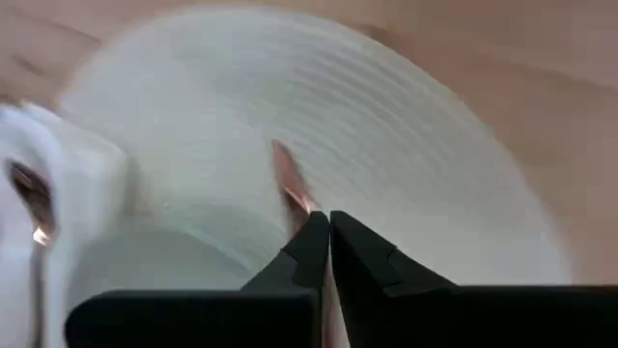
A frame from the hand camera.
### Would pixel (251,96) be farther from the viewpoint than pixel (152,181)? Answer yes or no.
no

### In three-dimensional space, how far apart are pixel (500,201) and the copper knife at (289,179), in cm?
9.9

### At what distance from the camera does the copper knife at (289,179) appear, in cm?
16.8

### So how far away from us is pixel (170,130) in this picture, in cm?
18.9

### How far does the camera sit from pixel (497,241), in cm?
13.9

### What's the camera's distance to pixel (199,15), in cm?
16.8

